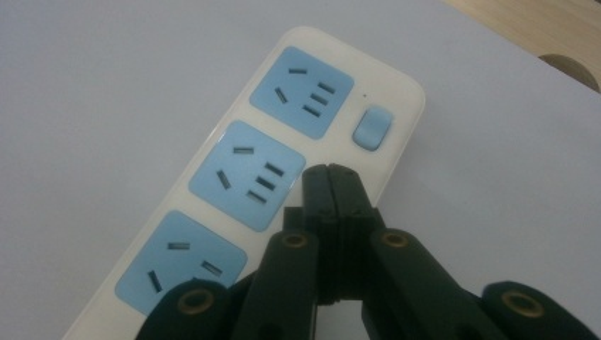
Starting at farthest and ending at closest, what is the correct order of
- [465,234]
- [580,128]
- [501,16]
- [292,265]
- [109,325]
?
[501,16], [580,128], [465,234], [109,325], [292,265]

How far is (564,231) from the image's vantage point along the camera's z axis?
6.02 inches

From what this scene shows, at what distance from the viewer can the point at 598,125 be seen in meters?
0.17

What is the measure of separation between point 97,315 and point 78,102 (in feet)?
0.36

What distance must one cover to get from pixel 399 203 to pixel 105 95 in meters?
0.16

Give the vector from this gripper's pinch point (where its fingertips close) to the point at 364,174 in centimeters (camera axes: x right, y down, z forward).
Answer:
(1.7, -0.4, 1.1)

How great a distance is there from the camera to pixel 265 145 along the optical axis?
0.407 feet

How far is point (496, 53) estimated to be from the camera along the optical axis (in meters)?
0.18

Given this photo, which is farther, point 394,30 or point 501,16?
point 501,16

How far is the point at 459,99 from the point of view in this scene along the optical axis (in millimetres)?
171

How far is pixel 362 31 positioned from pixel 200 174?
12.7 centimetres

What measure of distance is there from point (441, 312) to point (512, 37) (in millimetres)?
235

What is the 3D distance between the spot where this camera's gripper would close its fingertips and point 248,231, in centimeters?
3.2

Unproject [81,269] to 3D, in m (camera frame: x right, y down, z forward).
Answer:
(-0.096, 0.044, 0.134)

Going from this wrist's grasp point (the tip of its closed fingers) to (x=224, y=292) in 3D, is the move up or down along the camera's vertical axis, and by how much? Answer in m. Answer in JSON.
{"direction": "down", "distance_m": 0.017}

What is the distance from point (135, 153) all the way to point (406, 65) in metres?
0.15

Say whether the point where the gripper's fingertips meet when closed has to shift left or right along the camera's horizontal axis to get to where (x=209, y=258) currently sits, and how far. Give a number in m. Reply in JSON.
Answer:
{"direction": "left", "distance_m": 0.041}

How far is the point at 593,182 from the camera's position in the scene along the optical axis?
6.36 inches

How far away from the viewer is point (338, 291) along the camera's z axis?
0.08 m

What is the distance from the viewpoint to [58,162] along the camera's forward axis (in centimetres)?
14.7

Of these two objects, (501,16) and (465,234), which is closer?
(465,234)

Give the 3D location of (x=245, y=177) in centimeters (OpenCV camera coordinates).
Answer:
(-2.1, 0.3, 12.0)

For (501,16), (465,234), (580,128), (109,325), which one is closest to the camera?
(109,325)

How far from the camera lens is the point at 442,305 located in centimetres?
5.2

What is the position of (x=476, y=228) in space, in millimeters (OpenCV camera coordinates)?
(87, 29, 150)

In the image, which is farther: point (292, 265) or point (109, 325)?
point (109, 325)

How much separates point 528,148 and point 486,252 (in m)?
0.06
